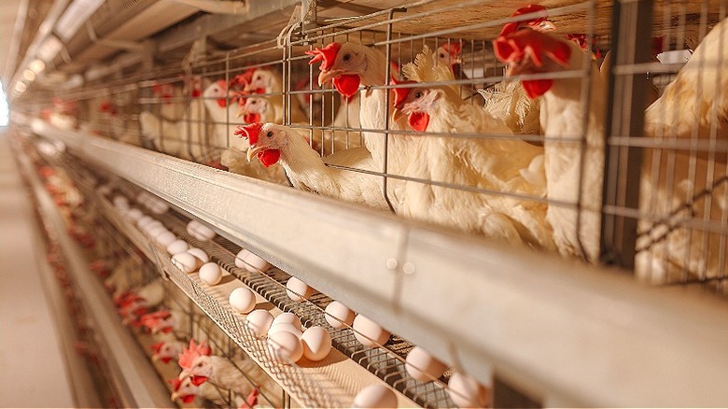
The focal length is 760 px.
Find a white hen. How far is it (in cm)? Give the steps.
Location: (315, 165)
Edge pixels: (236, 132), (385, 203)
Size in pixels = sqrt((385 - 236)^2 + (203 - 132)^2) = 165 px
Physical size ≈ 20.0 cm
Distance from the camera = focal length * physical size / size in pixels = 760 * 20.0 / 165 = 92.1 cm
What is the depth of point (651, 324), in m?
0.439
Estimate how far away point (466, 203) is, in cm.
69.6
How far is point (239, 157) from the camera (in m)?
1.199
